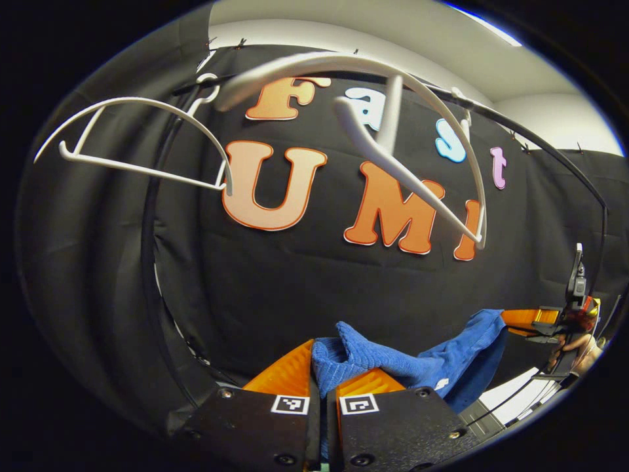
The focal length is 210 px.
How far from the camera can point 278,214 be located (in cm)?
63.2

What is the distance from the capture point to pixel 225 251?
647 mm

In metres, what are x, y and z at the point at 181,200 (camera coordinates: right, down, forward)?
(-0.438, -0.132, 0.578)

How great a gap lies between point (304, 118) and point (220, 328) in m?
0.928

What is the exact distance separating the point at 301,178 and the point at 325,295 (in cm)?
44.2

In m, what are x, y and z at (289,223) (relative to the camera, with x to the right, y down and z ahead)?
(-0.078, -0.045, 0.640)

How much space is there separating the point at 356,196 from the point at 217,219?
45.4 centimetres

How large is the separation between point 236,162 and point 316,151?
252 millimetres

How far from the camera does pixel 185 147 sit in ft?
1.818

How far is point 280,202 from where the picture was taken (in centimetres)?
63.2

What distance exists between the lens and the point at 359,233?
0.656 metres

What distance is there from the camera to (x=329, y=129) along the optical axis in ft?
2.000

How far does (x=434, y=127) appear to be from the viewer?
2.126 ft

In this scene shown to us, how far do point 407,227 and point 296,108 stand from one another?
0.601 meters

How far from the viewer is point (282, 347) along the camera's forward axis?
74.2 cm

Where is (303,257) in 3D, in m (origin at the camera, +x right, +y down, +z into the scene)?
(-0.035, 0.077, 0.661)

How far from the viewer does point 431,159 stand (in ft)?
2.182

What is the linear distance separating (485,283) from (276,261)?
1.010 m
